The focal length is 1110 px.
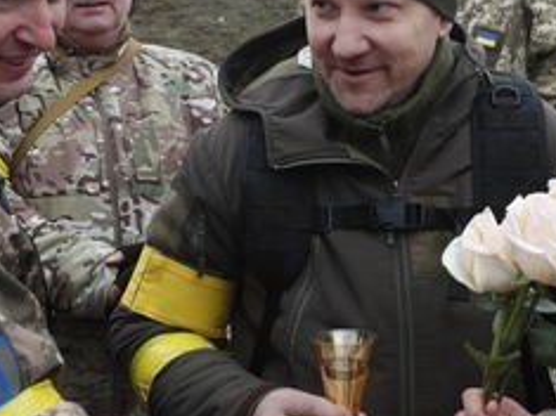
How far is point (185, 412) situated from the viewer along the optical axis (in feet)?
8.70

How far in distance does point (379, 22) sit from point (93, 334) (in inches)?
66.5

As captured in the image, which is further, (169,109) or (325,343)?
(169,109)

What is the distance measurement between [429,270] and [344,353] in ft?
1.59

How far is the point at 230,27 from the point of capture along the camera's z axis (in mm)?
15047

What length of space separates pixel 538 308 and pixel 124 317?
1.21m

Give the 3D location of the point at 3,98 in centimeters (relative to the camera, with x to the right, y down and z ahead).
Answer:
(-63, -26, 260)

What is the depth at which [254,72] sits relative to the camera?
3185 mm

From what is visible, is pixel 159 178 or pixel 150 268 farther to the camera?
pixel 159 178

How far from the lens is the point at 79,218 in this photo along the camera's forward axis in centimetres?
382

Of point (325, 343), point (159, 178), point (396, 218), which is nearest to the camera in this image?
point (325, 343)

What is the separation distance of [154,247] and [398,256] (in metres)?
0.64

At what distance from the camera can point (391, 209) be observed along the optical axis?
2.64 meters

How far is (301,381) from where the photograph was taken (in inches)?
106

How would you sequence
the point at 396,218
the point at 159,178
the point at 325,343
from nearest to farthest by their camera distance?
1. the point at 325,343
2. the point at 396,218
3. the point at 159,178

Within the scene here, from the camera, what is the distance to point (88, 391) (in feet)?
12.7

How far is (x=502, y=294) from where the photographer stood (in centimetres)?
210

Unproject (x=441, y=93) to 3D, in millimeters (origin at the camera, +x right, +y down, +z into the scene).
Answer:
(416, -292, 2789)

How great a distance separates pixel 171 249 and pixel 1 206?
48cm

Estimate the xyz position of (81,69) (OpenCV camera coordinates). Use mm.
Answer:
(-699, -497, 4007)

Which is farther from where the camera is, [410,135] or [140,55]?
[140,55]

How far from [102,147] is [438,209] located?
160 centimetres

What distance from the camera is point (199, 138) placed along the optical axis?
2875 mm
